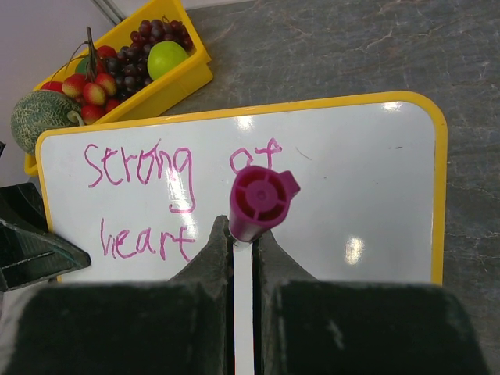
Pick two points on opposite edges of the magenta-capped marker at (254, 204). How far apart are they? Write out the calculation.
Actual size ≈ 1.3 cm
Endpoints: (230, 200), (288, 210)
Apparent size = √((288 - 230)² + (210 - 200)²) = 59 px
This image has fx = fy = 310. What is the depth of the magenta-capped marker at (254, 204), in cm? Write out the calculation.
Depth = focal length · actual size / apparent size = 310 · 1.3 / 59 = 6.8 cm
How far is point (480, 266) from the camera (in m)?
0.27
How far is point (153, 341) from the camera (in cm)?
3.5
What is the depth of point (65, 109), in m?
0.51
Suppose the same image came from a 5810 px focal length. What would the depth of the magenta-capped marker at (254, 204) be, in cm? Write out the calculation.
Depth = focal length · actual size / apparent size = 5810 · 1.3 / 59 = 128.0 cm
